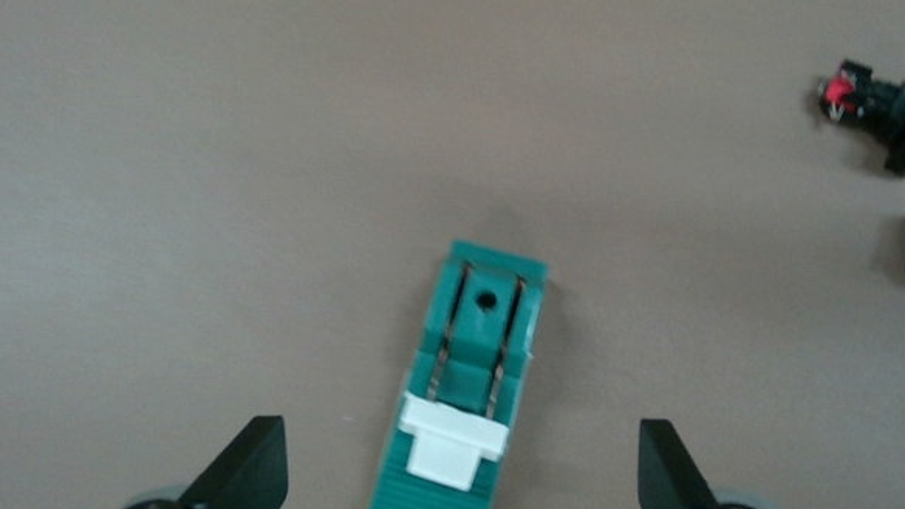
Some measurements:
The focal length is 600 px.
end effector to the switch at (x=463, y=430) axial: 4.8 centimetres.
